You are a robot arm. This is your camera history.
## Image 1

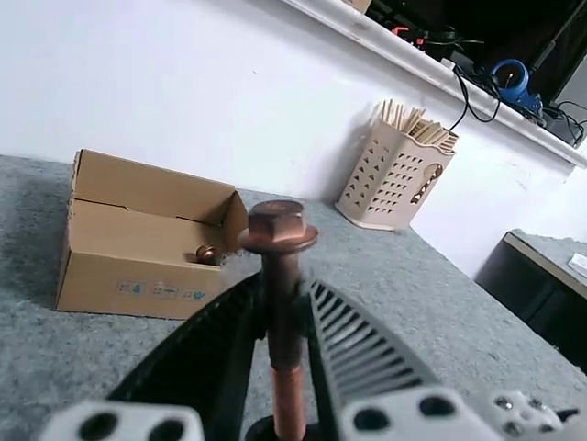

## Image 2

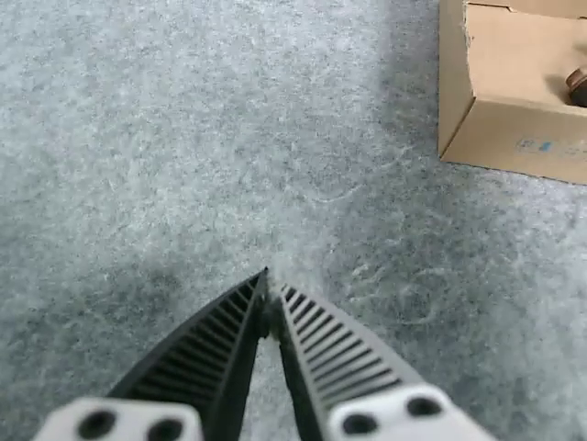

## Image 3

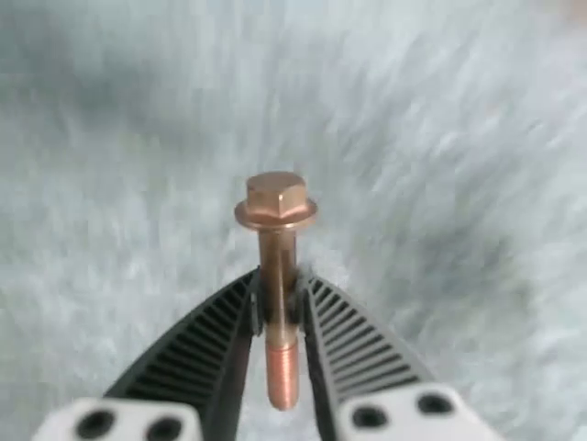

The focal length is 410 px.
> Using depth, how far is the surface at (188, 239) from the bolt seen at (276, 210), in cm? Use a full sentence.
The estimated distance from the bolt seen at (276, 210) to the surface at (188, 239) is 11.4 centimeters.
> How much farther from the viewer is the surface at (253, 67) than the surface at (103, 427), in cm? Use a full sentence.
Depth-wise, the surface at (253, 67) exceeds the surface at (103, 427) by 12.9 centimeters.
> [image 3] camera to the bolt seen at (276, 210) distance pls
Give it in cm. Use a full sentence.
The distance between the lens and the bolt seen at (276, 210) is 11.0 centimeters.
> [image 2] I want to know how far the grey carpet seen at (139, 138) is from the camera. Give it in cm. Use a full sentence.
The estimated depth of the grey carpet seen at (139, 138) from the camera is 23.9 centimeters.
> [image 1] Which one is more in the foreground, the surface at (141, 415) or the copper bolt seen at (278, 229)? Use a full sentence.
Of the surface at (141, 415) and the copper bolt seen at (278, 229), nearest the camera position is the surface at (141, 415).
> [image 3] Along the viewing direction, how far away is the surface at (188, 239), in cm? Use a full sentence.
The z-distance from the camera to the surface at (188, 239) is 21.2 centimeters.
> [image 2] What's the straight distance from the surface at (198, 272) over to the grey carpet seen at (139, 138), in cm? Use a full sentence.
The distance of the surface at (198, 272) from the grey carpet seen at (139, 138) is about 9.2 centimeters.
